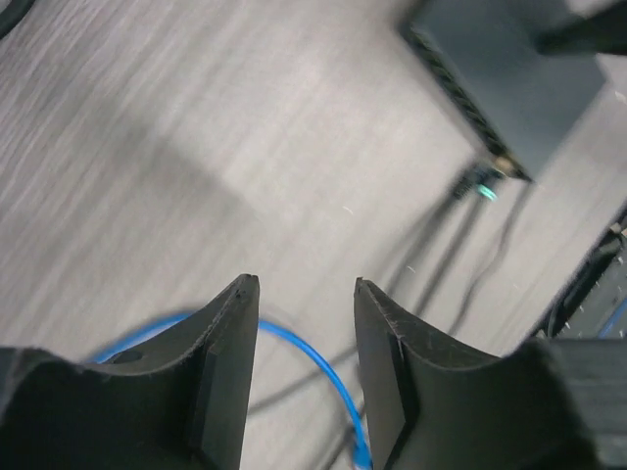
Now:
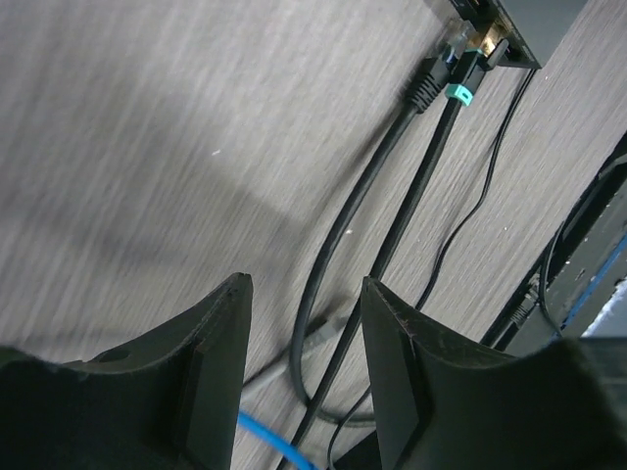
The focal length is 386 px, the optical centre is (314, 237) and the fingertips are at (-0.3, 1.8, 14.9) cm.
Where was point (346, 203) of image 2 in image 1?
[408, 250]
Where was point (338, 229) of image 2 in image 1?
[400, 270]
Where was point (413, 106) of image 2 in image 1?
[456, 196]
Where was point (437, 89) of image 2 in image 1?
[470, 187]
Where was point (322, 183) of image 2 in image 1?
[396, 237]
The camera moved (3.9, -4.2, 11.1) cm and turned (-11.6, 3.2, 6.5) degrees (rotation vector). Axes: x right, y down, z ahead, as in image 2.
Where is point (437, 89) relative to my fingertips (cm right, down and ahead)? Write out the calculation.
Match in image 1: (470, 187)
Lens distortion: small
Corrected for the turn = (470, 187) rotated by (11.6, -3.2, -6.5) degrees = (442, 89)
Disparity in x = 442 - 437 = 5 px, too small to triangulate
Depth by eye: about 17.5 cm
Right of the camera = (x - centre x) * depth / focal length = (437 - 314) * 17.5 / 386 = 5.6 cm
Down from the camera = (y - centre y) * depth / focal length = (89 - 237) * 17.5 / 386 = -6.7 cm
From the fingertips = (right, down, depth) - fingertips = (5.6, -6.7, 17.5) - (-0.3, 1.8, 14.9) = (5.9, -8.5, 2.6) cm
Would closing now pinch that exact spot? no
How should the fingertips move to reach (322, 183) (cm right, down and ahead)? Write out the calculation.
Match in image 1: (396, 237)
Lens distortion: small
Corrected for the turn = (396, 237) rotated by (11.6, -3.2, -6.5) degrees = (370, 150)
Disparity in x = 370 - 322 = 48 px
Pixels from centre = 370 - 314 = 56 px
Depth = (focal length * move right - pixels from centre * move ahead) / disparity = (386 * 3.9 - 56 * 11.1) / 48 = (1505.4 - 621.6) / 48 = 883.8 / 48 = 18.4 cm
Right of the camera = (x - centre x) * depth / focal length = (322 - 314) * 18.4 / 386 = 0.4 cm
Down from the camera = (y - centre y) * depth / focal length = (183 - 237) * 18.4 / 386 = -2.6 cm
From the fingertips = (right, down, depth) - fingertips = (0.4, -2.6, 18.4) - (-0.3, 1.8, 14.9) = (0.7, -4.4, 3.5) cm
Would closing now pinch that exact spot? no
